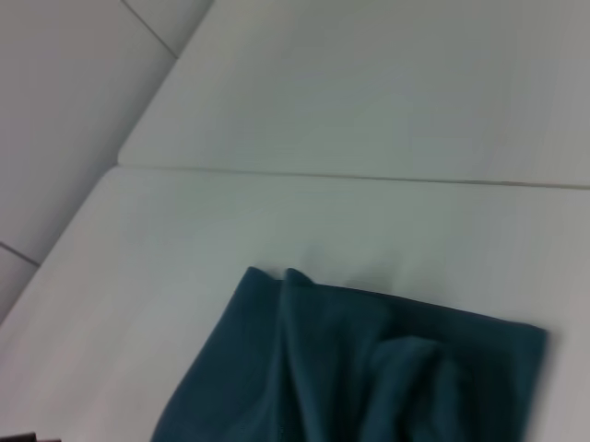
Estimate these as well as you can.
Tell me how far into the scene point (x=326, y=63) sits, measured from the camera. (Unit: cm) 63.1 cm from the camera.
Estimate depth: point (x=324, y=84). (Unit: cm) Estimated at 61.3 cm.
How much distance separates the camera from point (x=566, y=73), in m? 0.435 m.
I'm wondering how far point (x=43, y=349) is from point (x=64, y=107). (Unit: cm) roughly 35.1 cm
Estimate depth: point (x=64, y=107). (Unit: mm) It's 802 mm away.
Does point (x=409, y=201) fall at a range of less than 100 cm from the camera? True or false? true
